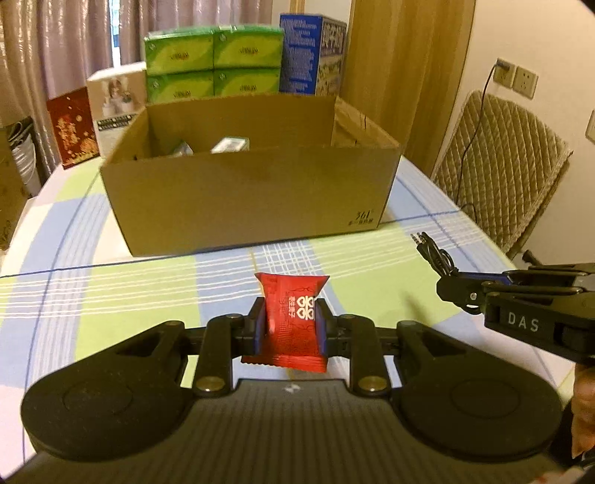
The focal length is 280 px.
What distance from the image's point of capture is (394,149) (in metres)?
0.298

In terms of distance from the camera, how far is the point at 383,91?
741 millimetres

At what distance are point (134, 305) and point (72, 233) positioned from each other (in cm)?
19.3

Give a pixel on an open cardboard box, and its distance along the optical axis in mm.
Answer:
(253, 201), 301 mm

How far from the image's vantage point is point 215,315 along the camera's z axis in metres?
0.274

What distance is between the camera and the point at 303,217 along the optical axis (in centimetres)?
33.7

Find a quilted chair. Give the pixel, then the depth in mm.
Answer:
[502, 168], 670 mm

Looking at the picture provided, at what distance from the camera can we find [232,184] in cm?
27.8

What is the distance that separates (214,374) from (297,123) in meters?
0.466

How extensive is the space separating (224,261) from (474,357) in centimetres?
30.0

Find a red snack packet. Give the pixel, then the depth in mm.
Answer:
[290,317], 142 mm

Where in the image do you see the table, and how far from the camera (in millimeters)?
[93, 290], 270 millimeters

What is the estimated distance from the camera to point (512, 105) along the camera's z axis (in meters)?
0.587

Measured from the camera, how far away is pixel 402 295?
0.309m

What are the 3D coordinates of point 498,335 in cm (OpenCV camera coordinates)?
(25.9, 12.4, 26.1)

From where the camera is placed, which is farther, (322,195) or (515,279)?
(322,195)

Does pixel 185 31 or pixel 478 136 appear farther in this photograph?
pixel 478 136

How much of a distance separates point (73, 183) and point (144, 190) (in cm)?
33.8

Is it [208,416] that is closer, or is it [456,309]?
[208,416]

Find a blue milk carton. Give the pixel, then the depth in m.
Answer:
[312,56], 0.477 m

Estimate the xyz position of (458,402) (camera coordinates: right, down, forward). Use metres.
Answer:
(0.038, 0.038, 0.046)

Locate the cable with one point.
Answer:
(435, 253)

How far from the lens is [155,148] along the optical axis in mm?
425
